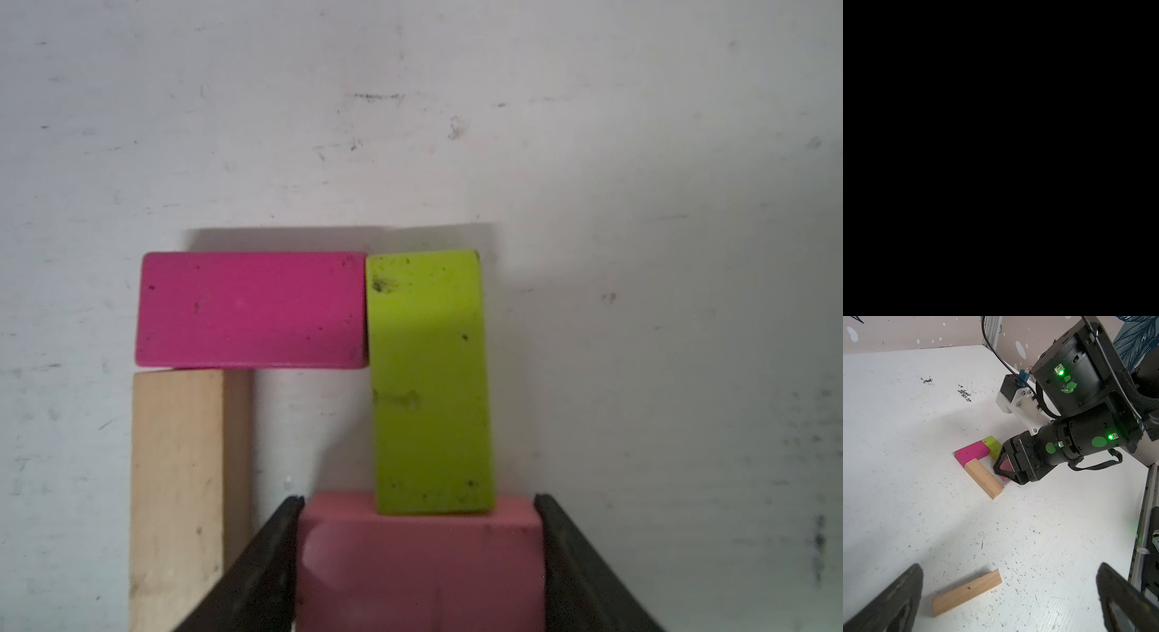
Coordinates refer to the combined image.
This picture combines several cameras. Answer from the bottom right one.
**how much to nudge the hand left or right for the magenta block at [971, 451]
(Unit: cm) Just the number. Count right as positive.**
-6.7

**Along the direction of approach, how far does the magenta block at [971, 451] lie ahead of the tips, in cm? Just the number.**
24.5

